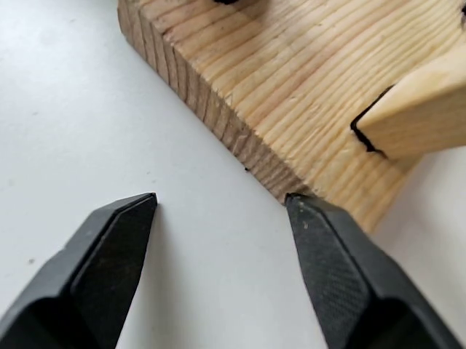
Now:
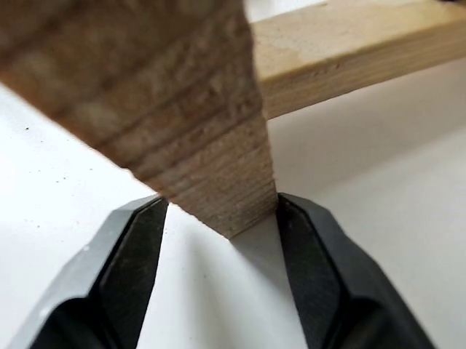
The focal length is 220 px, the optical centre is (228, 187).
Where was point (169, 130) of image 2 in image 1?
moved
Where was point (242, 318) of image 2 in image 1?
[200, 312]
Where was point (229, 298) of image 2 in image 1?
[190, 293]
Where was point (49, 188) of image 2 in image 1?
out of view
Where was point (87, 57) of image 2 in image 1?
moved
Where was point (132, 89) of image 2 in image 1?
moved
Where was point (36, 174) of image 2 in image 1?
out of view
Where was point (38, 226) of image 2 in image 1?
out of view
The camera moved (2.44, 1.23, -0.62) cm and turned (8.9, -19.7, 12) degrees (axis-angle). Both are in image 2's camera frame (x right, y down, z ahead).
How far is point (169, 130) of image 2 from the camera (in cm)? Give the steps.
In image 1: it moved, so can't triangulate
Depth by eye ≈ 4.3 cm
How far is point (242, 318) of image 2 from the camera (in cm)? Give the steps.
In image 1: (200, 312)
Lens distortion: small
With the camera's turn undone = (200, 312) rotated by (-8.9, 19.7, -12) degrees = (313, 363)
Shift in x = 313 - 242 = 71 px
Pixels from centre = 313 - 228 = 85 px
Depth = (focal length · move right - pixels from centre · move ahead) / shift = (220 · 2.44 - 85 · (-0.62)) / 71 = (536.8 - (-52.7)) / 71 = 589.5 / 71 = 8.3 cm
